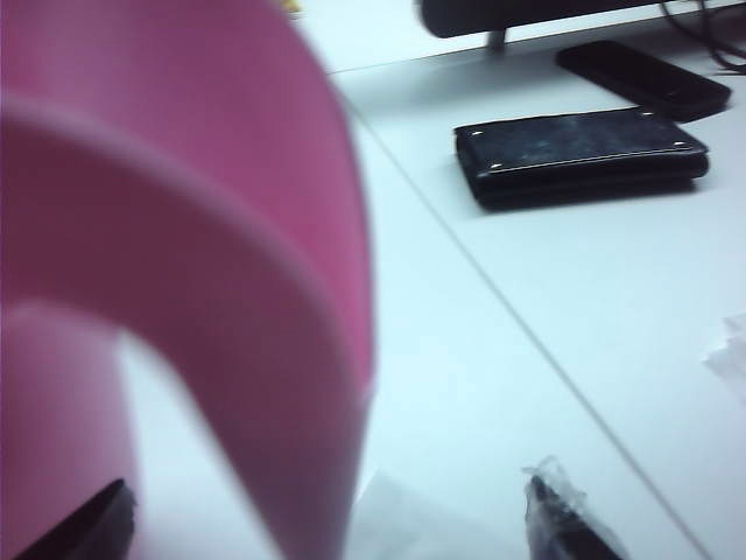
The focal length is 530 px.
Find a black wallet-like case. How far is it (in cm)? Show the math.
Pixel: (623, 152)
Endpoints: (463, 168), (701, 144)
Size in pixels = √((701 − 463)² + (168 − 144)²) = 239 px
True size ≈ 17.2 cm
Depth = focal length × true size ÷ size in pixels = 530 × 17.2 ÷ 239 = 38.1 cm
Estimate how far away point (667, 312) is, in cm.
30.3
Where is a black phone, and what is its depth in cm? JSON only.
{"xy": [651, 82], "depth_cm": 50.2}
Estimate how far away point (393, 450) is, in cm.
24.3
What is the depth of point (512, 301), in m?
0.311
